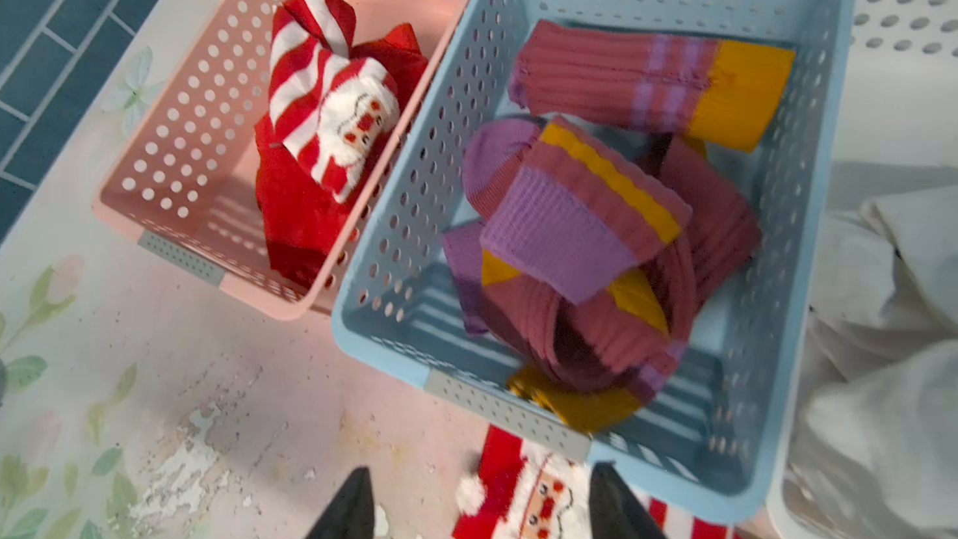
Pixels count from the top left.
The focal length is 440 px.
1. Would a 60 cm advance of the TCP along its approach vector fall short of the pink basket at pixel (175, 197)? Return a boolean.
False
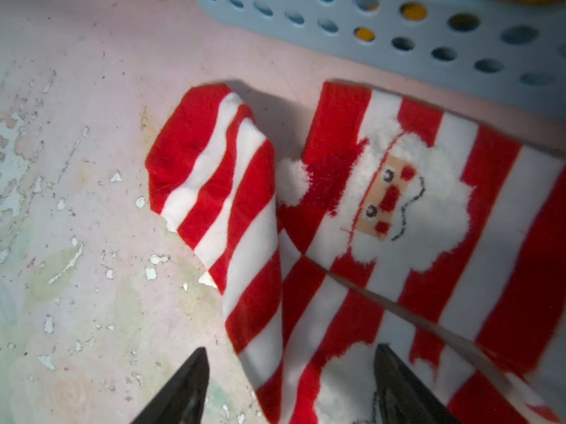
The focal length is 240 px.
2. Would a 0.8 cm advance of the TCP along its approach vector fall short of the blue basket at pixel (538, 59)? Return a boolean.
True
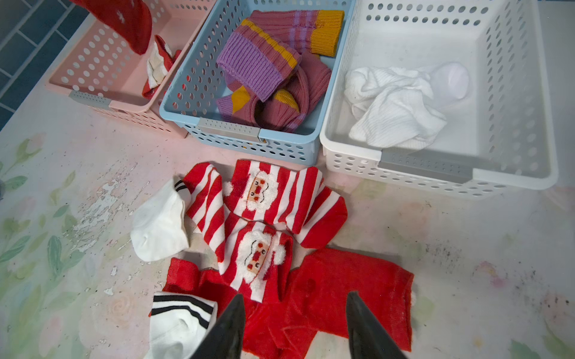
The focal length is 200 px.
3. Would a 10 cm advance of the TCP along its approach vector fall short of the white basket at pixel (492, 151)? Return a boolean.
True
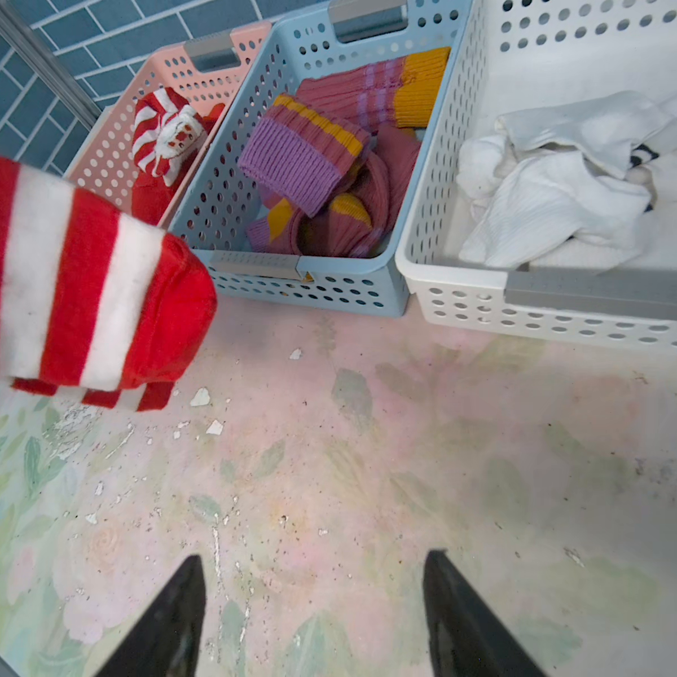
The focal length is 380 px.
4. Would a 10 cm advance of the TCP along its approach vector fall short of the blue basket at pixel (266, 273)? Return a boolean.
True
